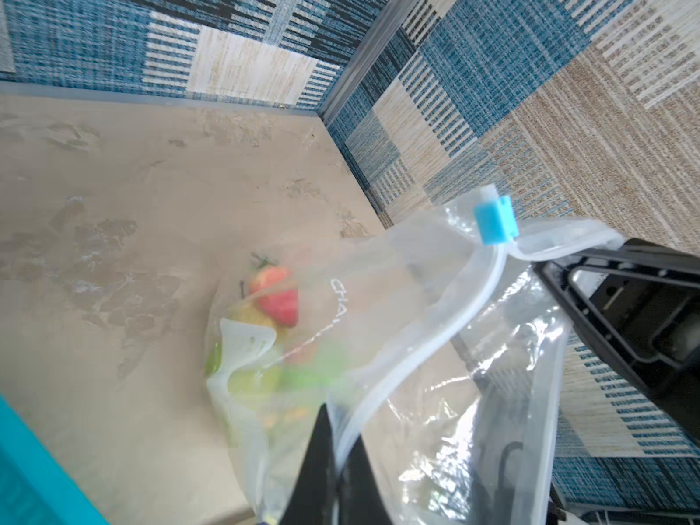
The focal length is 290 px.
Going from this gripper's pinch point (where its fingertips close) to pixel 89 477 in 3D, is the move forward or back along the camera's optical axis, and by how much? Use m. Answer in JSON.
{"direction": "forward", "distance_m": 0.151}

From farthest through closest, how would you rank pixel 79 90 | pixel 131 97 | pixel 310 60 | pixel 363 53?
1. pixel 363 53
2. pixel 310 60
3. pixel 131 97
4. pixel 79 90

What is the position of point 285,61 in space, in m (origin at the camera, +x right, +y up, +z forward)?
(-0.127, 0.370, 0.563)

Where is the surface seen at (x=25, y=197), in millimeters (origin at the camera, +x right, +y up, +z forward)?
(-342, 64, 292)

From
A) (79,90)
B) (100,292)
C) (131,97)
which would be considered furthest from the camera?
(131,97)

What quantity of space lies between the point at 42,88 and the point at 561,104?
0.744m

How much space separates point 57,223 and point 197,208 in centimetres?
14.9

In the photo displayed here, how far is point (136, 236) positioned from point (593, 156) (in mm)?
666

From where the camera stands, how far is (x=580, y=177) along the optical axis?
491 millimetres

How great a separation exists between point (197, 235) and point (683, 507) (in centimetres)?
90.4

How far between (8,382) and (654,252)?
1.505 feet

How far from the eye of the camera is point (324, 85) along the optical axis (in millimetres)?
685

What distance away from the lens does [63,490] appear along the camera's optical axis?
0.168 meters

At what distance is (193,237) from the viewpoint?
1.275ft

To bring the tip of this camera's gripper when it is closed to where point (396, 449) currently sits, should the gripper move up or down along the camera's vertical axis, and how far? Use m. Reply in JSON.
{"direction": "down", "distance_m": 0.059}

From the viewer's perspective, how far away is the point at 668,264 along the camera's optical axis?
14.3 centimetres

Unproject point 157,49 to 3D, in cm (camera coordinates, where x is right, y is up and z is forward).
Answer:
(-28.6, 29.6, 41.5)

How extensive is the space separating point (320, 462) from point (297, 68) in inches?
26.67

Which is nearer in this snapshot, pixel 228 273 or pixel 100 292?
pixel 100 292

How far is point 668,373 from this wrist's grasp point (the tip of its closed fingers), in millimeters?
165

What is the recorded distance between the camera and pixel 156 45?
40.9 centimetres

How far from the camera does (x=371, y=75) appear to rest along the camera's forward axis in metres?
0.669

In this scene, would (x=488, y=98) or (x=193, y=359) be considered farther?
(x=488, y=98)

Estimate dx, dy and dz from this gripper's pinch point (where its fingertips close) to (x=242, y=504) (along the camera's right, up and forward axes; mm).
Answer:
(-107, -186, 211)

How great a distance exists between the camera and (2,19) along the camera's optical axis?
29.7 centimetres

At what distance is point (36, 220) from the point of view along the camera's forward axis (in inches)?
11.40

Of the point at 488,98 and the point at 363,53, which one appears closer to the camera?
the point at 488,98
